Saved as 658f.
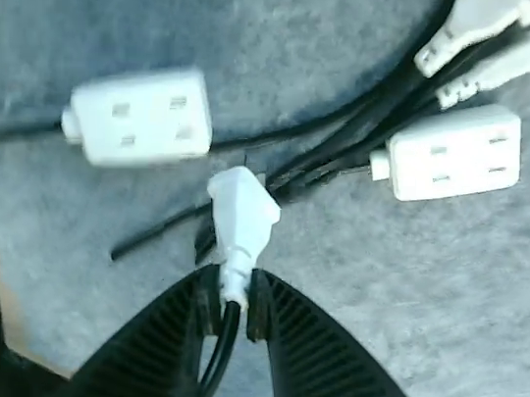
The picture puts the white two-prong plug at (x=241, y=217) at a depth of 13.7 cm.
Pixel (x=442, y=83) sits 17.6 cm from the camera.
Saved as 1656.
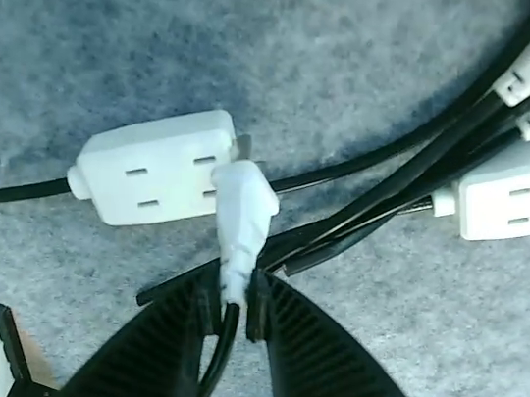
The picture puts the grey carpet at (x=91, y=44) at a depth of 14.0 cm.
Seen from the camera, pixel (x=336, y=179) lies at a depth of 16.7 cm.
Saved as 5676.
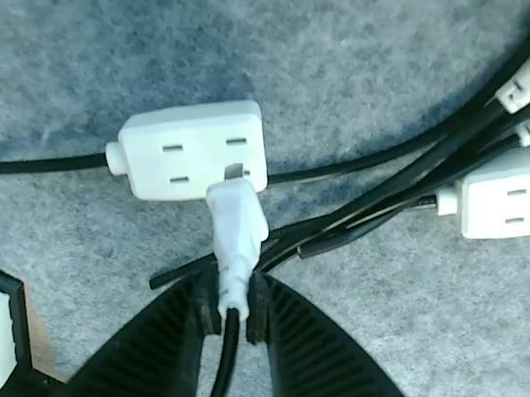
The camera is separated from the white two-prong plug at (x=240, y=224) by 13.0 cm.
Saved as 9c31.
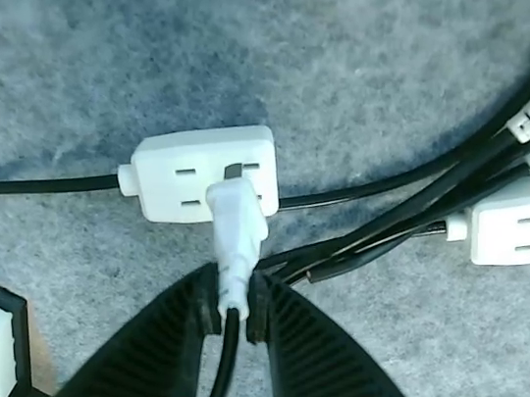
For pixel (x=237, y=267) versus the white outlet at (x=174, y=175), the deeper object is the white outlet at (x=174, y=175).
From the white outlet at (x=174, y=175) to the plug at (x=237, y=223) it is 3.9 cm.
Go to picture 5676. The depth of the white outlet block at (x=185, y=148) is 15.6 cm.
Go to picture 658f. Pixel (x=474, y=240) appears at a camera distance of 21.5 cm.
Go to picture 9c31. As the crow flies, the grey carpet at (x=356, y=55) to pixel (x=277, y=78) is 2.9 cm.
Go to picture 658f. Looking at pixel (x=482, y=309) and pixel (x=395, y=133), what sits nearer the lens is pixel (x=395, y=133).
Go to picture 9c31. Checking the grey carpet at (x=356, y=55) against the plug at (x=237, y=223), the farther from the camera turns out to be the grey carpet.
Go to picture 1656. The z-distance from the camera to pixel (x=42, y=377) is 22.8 cm.
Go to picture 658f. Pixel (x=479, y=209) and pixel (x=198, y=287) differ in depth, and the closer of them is pixel (x=198, y=287).
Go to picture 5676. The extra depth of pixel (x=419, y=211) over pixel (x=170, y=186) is 2.6 cm.
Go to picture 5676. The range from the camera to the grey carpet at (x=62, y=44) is 15.8 cm.
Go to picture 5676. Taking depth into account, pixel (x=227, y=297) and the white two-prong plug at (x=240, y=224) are 2.2 cm apart.
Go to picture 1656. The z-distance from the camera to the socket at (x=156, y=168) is 14.2 cm.
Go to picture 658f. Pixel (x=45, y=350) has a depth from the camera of 24.6 cm.
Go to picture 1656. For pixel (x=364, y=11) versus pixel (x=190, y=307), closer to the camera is pixel (x=190, y=307).
